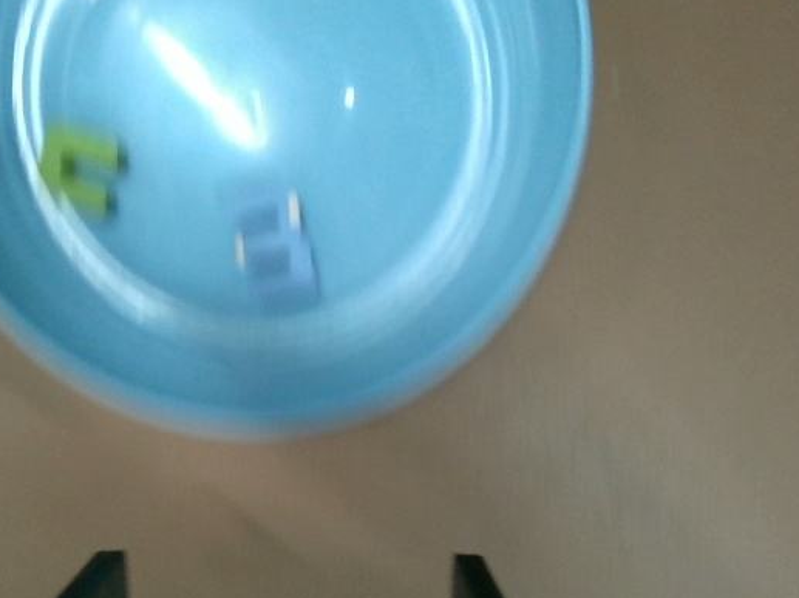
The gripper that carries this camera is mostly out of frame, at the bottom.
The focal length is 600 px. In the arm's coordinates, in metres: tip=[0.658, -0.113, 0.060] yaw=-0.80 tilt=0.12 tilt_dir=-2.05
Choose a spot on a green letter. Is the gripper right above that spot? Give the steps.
Green letter: at (56, 161)
Where the gripper would land: (292, 496)
Offset right in the image ≈ -0.072 m
Offset up in the image ≈ 0.121 m
Image right, in the arm's axes = (cos(yaw), sin(yaw)) = (cos(-0.80), sin(-0.80)) = (0.697, -0.717)
Image up, in the arm's axes = (-sin(yaw), cos(yaw)) = (0.717, 0.697)
Move = offset right × image right + offset up × image up = -0.072 × (0.697, -0.717) + 0.121 × (0.717, 0.697) = (0.037, 0.136) m
Goal = tip + move = (0.658, -0.113) + (0.037, 0.136) = (0.695, 0.023) m
Length of the move = √(0.037² + 0.136²) = 0.141 m
Lined up (within 0.02 m)? 0.141 ≥ 0.02, so no
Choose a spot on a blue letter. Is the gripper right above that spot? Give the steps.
Blue letter: at (275, 249)
Where the gripper would land: (292, 496)
Offset right in the image ≈ -0.003 m
Offset up in the image ≈ 0.092 m
Image right, in the arm's axes = (cos(yaw), sin(yaw)) = (cos(-0.80), sin(-0.80)) = (0.697, -0.717)
Image up, in the arm's axes = (-sin(yaw), cos(yaw)) = (0.717, 0.697)
Move = offset right × image right + offset up × image up = -0.003 × (0.697, -0.717) + 0.092 × (0.717, 0.697) = (0.064, 0.066) m
Goal = tip + move = (0.658, -0.113) + (0.064, 0.066) = (0.722, -0.047) m
Length of the move = √(0.064² + 0.066²) = 0.092 m
Lined up (within 0.02 m)? 0.092 ≥ 0.02, so no
